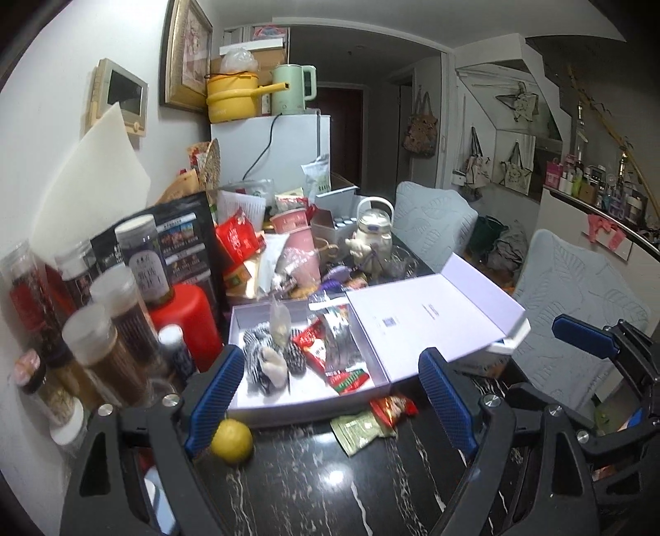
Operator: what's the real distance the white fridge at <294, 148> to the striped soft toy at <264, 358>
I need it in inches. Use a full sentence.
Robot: Measured point to point, the white fridge at <294, 148> and the striped soft toy at <264, 358> are 35.6 inches apart.
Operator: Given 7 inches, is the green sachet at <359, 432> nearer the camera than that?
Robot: No
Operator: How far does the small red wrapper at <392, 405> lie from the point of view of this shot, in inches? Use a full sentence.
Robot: The small red wrapper at <392, 405> is at a depth of 12.0 inches.
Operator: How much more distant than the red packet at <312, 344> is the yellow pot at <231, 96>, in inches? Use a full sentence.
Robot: The yellow pot at <231, 96> is farther from the camera than the red packet at <312, 344> by 13.3 inches.
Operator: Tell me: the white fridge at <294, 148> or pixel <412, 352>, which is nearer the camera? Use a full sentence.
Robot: Between the white fridge at <294, 148> and pixel <412, 352>, the one more in the foreground is pixel <412, 352>.
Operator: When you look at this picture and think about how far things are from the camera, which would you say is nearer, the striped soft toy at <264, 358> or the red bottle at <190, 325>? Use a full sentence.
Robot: For the striped soft toy at <264, 358> versus the red bottle at <190, 325>, closer to the camera is the red bottle.
